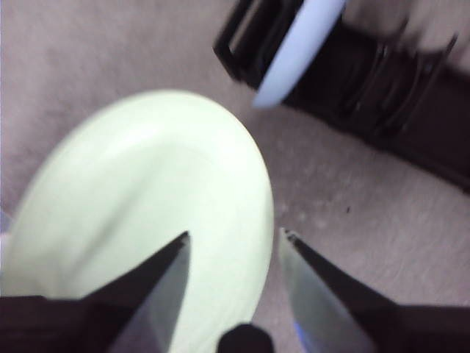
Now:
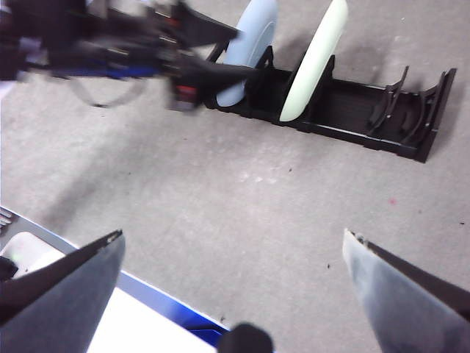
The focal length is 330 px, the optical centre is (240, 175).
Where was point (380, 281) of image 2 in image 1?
on the gripper
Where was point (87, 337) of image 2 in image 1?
on the gripper
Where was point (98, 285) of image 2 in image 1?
on the gripper
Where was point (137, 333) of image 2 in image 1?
out of view
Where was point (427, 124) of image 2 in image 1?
out of view
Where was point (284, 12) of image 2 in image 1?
out of view
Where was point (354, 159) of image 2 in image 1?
[445, 210]
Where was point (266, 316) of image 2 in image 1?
out of view
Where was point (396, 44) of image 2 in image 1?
out of view
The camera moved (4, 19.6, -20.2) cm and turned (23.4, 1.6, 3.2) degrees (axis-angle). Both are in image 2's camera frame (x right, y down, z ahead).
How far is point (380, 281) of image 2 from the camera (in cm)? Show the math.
Match in image 1: it moves with the camera, so can't triangulate
Depth: about 10.9 cm
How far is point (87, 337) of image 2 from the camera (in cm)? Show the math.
Match in image 1: it moves with the camera, so can't triangulate
Depth: about 10.4 cm
